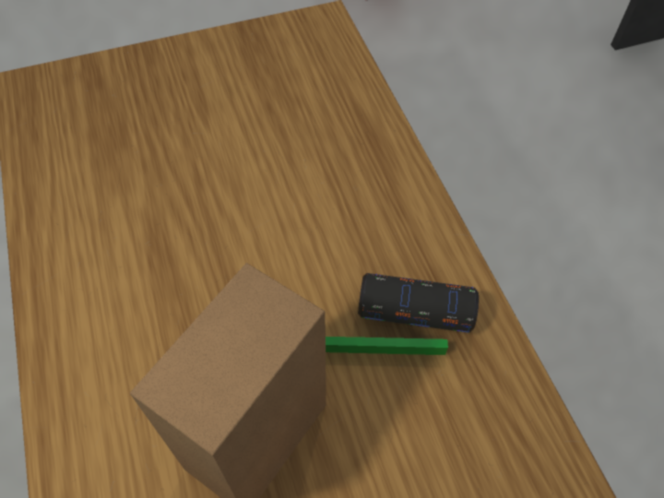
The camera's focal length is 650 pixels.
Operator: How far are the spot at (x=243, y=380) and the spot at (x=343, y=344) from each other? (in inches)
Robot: 9.9
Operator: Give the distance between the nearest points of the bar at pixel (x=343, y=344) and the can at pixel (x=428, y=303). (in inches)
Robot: 0.5
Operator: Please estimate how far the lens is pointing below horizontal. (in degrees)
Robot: 57
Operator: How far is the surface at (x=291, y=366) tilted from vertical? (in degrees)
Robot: 0
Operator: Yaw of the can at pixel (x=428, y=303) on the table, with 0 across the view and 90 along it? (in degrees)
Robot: 9
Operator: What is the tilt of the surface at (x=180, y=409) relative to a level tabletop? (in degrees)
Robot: 0
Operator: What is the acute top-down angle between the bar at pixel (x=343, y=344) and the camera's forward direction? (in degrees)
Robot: 89
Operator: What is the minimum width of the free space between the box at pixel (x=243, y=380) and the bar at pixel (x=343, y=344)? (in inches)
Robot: 1.3
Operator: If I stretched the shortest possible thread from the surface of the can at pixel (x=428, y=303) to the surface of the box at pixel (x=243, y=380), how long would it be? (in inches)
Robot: 4.1
